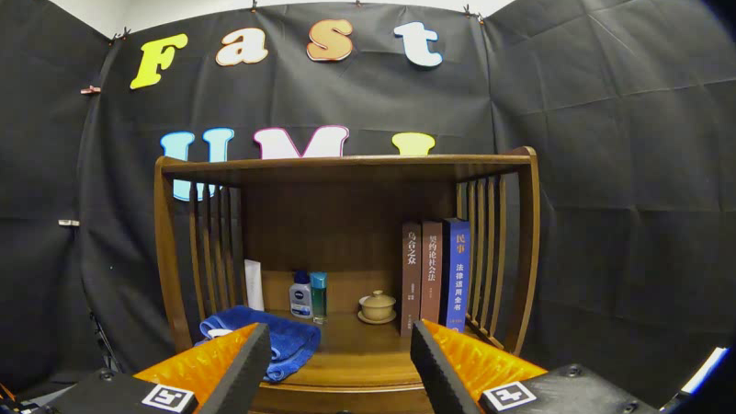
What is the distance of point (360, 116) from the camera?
1138 millimetres

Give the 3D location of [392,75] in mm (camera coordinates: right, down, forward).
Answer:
(115, -636, 1166)

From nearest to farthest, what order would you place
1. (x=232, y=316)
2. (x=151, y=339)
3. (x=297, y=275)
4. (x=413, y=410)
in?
1. (x=413, y=410)
2. (x=232, y=316)
3. (x=297, y=275)
4. (x=151, y=339)

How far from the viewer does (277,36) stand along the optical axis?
112.5cm

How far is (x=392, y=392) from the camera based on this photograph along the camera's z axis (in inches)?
14.17

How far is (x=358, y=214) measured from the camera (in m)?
0.72

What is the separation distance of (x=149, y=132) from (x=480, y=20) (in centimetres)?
175.2

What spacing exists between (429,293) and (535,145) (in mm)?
821

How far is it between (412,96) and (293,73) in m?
0.51

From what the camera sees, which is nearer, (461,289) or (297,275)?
(461,289)

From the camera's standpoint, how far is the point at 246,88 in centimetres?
109.6

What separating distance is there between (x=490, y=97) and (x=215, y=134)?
1205 millimetres

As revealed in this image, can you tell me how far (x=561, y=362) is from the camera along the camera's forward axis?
0.76 metres

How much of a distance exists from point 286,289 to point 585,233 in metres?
0.92

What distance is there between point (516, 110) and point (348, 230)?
92.3 centimetres

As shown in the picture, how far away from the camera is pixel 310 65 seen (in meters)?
1.13

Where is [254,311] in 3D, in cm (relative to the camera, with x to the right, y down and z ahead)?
(-21.6, 23.4, 52.1)

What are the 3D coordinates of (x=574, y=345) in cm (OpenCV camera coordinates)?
(71.8, 53.7, 73.2)

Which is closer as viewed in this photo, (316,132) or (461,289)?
(461,289)

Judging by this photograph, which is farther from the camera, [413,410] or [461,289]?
[461,289]

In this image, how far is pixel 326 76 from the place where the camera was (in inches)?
44.78

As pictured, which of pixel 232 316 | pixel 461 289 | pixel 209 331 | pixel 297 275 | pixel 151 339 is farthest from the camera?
pixel 151 339

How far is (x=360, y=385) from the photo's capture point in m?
0.38
